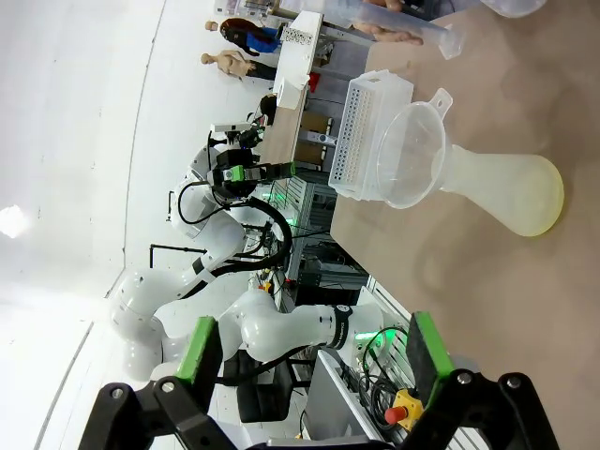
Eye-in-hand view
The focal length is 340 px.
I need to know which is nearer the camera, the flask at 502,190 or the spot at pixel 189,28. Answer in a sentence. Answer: Of the flask at 502,190 and the spot at pixel 189,28, the one in front from the camera's view is the flask at 502,190.
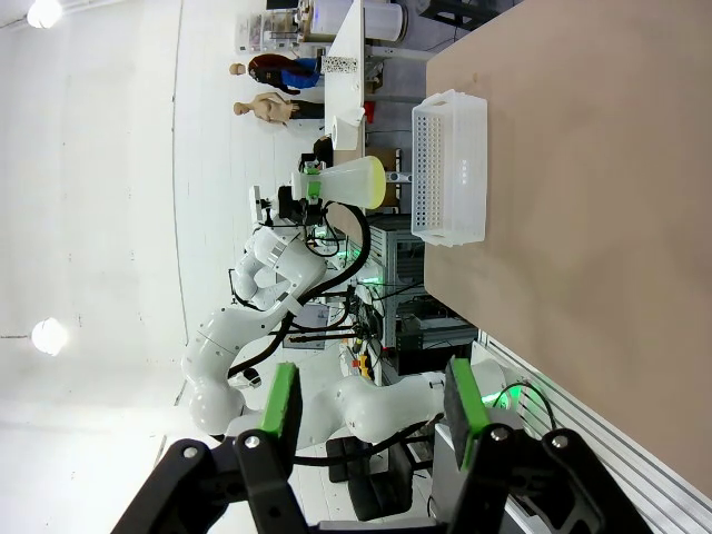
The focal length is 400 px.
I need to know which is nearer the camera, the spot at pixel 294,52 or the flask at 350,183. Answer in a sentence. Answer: Of the spot at pixel 294,52 and the flask at 350,183, the one in front from the camera's view is the flask at 350,183.
